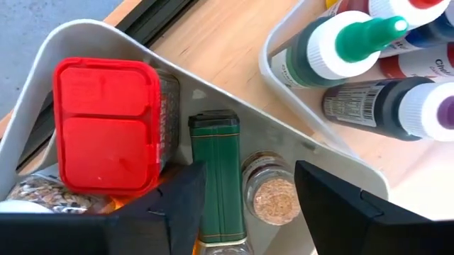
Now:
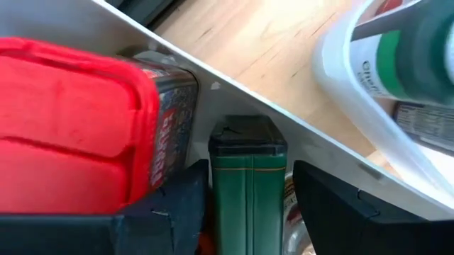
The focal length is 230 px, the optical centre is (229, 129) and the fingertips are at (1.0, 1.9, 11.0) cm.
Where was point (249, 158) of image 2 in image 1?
[215, 128]
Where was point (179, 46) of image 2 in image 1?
[166, 59]
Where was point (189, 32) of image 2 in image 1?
[172, 51]
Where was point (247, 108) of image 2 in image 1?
[217, 105]
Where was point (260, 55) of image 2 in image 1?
[223, 67]
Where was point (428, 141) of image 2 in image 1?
[340, 119]
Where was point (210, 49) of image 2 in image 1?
[187, 62]
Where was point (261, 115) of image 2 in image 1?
[227, 109]
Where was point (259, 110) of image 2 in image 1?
[225, 105]
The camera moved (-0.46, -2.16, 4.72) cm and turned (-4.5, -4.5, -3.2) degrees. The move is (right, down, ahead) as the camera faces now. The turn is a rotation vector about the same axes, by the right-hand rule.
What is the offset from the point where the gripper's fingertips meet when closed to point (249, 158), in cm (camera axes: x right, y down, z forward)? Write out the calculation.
In image 1: (215, 128)
Lens distortion: small
With the camera's turn undone = (215, 128) rotated by (4.5, 4.5, 3.2) degrees = (234, 110)
Parallax in y = 110 − 158 = -48 px
Pixels from centre = 110 − 129 = -19 px
Depth = (focal length × move down − pixels from centre × move ahead) ÷ parallax = (230 × (-2.16) − (-19) × 4.72) ÷ (-48) = (-496.8 − (-89.68)) ÷ (-48) = -407.12 ÷ (-48) = 8.5 cm
Right of the camera = (x − centre x) × depth ÷ focal length = (249 − 229) × 8.5 ÷ 230 = 0.7 cm
Down from the camera = (y − centre y) × depth ÷ focal length = (158 − 129) × 8.5 ÷ 230 = 1.1 cm
Offset = (right, down, depth) − fingertips = (0.7, 1.1, 8.5) − (1.0, 1.9, 11.0) = (-0.3, -0.8, -2.5) cm
Between the fingers? maybe
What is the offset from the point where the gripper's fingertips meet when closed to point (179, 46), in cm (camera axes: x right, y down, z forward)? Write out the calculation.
In image 1: (166, 59)
Lens distortion: small
With the camera's turn undone = (166, 59) rotated by (4.5, 4.5, 3.2) degrees = (188, 37)
Parallax in x = 188 − 179 = 9 px, too small to triangulate
Depth by eye ≈ 13.0 cm
Right of the camera = (x − centre x) × depth ÷ focal length = (179 − 229) × 13.0 ÷ 230 = -2.8 cm
Down from the camera = (y − centre y) × depth ÷ focal length = (46 − 129) × 13.0 ÷ 230 = -4.7 cm
Offset = (right, down, depth) − fingertips = (-2.8, -4.7, 13.0) − (1.0, 1.9, 11.0) = (-3.8, -6.6, 2.0) cm
Between the fingers? no
